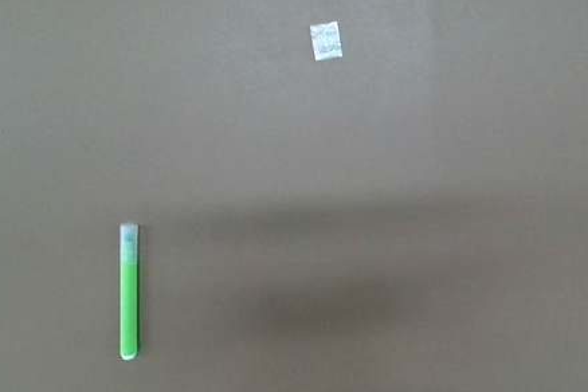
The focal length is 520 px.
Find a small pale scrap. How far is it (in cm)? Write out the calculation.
Position in the image: (328, 42)
Edges: (323, 23), (328, 60)
Apparent size = √((328 - 323)² + (60 - 23)²) = 37 px
Real size ≈ 3.1 cm
Depth = focal length × real size / apparent size = 520 × 3.1 / 37 = 43.6 cm
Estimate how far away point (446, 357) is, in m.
0.51
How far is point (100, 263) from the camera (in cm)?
48.5
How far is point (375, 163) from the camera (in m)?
0.47
